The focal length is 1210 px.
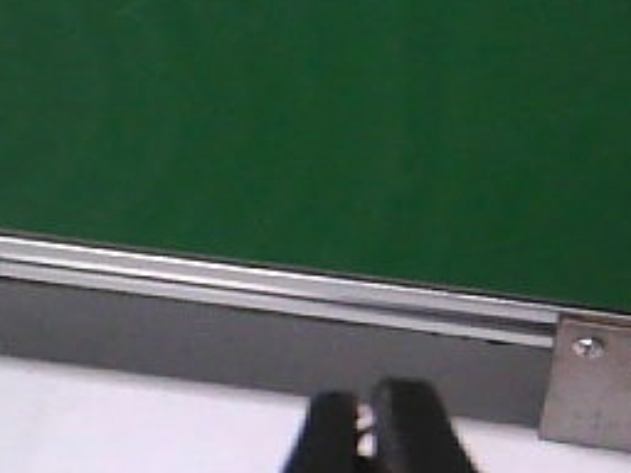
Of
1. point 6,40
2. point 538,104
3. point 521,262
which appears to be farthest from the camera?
point 6,40

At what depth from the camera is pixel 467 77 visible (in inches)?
13.56

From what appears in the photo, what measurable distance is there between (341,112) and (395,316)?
62 mm

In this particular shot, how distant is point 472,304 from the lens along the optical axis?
30.7cm

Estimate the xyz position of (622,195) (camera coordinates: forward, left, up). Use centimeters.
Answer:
(31.9, -8.1, 1.1)

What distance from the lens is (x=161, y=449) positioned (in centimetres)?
36.4

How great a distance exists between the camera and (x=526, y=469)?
35.2 centimetres

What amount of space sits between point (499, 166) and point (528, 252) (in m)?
0.03

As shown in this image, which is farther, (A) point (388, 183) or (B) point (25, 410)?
(B) point (25, 410)

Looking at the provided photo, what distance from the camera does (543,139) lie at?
1.085 feet

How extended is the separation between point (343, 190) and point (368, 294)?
3.1 centimetres

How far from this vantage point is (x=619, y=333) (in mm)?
300

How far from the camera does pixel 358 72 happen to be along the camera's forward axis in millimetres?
348

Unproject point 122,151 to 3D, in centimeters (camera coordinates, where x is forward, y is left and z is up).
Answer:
(33.6, 5.3, 2.4)

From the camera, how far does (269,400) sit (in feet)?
1.22

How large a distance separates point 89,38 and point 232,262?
9.2cm

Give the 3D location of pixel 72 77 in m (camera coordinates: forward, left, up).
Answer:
(0.352, 0.070, 0.046)

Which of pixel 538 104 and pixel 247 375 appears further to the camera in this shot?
pixel 247 375

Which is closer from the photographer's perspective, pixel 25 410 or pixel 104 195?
pixel 104 195

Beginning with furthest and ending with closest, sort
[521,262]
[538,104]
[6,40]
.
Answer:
[6,40]
[538,104]
[521,262]

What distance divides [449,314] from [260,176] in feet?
0.21

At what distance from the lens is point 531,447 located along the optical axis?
14.01 inches

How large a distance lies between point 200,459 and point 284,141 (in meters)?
0.10
